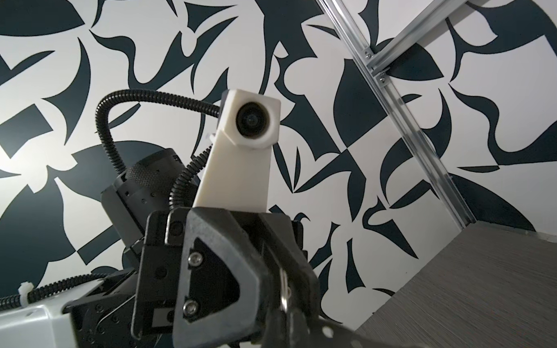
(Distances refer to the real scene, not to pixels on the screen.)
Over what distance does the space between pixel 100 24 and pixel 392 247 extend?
2.630ft

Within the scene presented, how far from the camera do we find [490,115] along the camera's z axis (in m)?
0.451

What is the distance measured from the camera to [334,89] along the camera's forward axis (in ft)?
2.109

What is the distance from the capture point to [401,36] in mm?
481

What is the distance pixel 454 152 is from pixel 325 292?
0.414 metres

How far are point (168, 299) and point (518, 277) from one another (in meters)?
0.526

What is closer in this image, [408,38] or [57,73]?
[408,38]

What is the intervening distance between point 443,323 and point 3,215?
2.762 ft

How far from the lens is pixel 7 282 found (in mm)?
574

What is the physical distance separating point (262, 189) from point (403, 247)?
0.602 meters

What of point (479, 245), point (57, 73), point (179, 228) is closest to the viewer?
point (179, 228)

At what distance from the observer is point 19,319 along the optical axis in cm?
23.7

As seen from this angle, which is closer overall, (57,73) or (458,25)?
(458,25)

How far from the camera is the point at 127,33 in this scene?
0.590 m

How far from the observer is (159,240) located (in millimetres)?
160

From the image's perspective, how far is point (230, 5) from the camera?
24.18 inches

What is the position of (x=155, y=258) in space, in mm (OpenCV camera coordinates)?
(-68, 44, 158)

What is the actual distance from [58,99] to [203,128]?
0.952 ft

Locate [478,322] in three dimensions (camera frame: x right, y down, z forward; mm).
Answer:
(305, 210, 411)

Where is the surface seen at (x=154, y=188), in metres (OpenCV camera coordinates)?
(-0.098, 0.010, 0.224)

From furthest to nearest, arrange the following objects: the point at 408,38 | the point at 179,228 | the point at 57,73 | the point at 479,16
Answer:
1. the point at 57,73
2. the point at 408,38
3. the point at 479,16
4. the point at 179,228

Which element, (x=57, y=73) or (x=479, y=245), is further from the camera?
(x=57, y=73)

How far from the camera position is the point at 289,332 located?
0.080 meters
